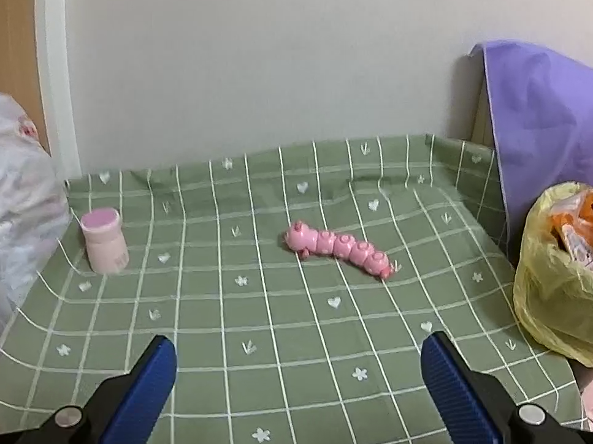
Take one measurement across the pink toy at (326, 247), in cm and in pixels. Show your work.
True span: about 13.7 cm
Endpoints: (284, 236), (390, 264)
Span in the image = sqrt((390 - 284)^2 + (264 - 236)^2) = 110 px
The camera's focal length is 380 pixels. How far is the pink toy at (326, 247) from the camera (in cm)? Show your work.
Depth = focal length * true span / span in the image = 380 * 13.7 / 110 = 47.3 cm
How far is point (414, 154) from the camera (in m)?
0.540
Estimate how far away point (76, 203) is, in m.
0.466
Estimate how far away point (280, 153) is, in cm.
51.2
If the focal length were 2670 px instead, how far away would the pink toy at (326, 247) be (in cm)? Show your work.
Depth = focal length * true span / span in the image = 2670 * 13.7 / 110 = 332.5 cm
